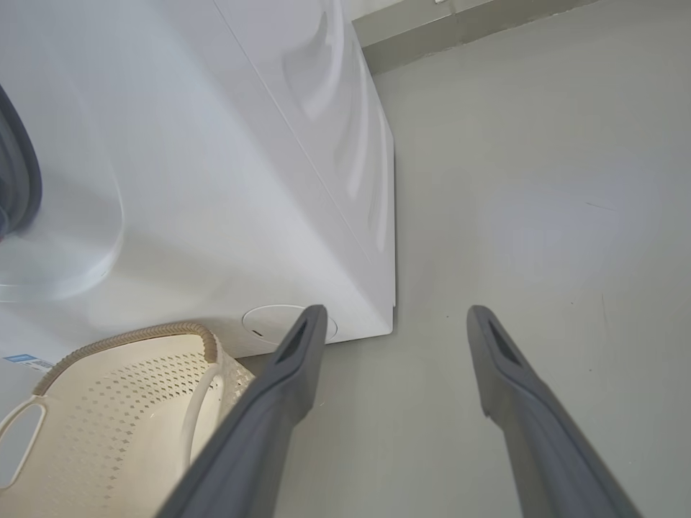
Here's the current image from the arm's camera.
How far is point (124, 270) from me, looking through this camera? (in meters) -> 0.34
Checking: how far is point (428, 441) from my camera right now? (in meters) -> 0.35
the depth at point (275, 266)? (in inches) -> 13
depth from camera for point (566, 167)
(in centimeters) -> 46
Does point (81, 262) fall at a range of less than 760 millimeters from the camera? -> Yep.
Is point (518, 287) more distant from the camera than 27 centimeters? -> Yep.
